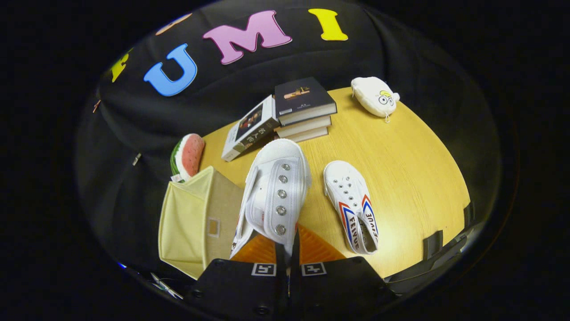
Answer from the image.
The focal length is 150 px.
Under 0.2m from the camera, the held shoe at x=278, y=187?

Yes

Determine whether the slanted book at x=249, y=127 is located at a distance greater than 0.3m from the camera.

Yes

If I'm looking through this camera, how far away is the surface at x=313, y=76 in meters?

0.662m

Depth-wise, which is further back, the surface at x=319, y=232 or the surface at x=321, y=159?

The surface at x=321, y=159

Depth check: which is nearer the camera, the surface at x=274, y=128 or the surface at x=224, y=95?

The surface at x=274, y=128

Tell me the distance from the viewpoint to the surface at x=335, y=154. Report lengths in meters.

0.400m

